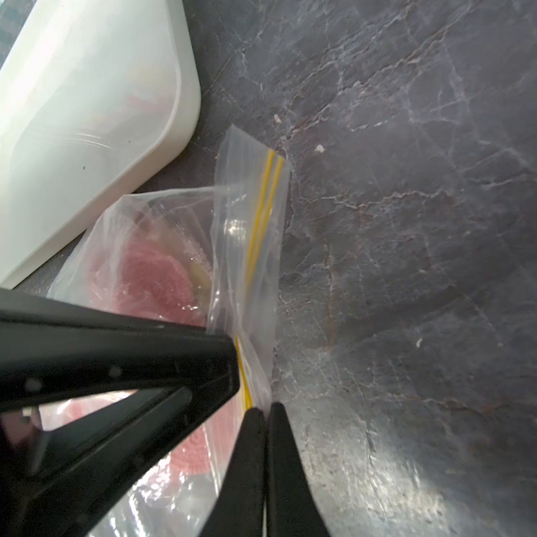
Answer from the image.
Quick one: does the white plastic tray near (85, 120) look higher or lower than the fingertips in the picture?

higher

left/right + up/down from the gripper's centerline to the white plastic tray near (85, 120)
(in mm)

157 millimetres left / 72 millimetres up

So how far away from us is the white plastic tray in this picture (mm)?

265 millimetres

